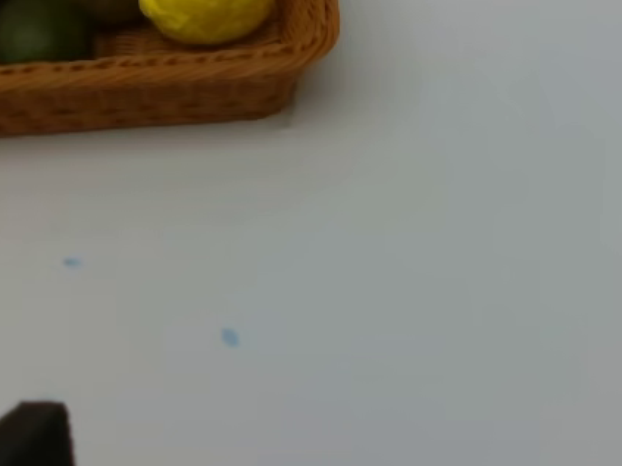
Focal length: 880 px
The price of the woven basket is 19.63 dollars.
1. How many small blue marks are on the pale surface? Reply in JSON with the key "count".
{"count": 2}
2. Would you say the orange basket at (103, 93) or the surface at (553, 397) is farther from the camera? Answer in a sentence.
Between the orange basket at (103, 93) and the surface at (553, 397), the object deeper in the scene is the orange basket at (103, 93).
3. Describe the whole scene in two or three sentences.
A brown woven basket sits at the top left of a plain, pale surface, holding a bright yellow item and some dark green ones. Two small blue marks show on the surface, which is otherwise mostly empty. A dark object pokes into view at the bottom left corner.
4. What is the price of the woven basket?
19.63 dollars
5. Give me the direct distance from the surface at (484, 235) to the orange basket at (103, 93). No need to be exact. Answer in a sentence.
The direct distance between the surface at (484, 235) and the orange basket at (103, 93) works out to 23 centimeters.
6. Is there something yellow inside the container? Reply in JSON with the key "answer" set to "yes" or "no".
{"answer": "yes"}
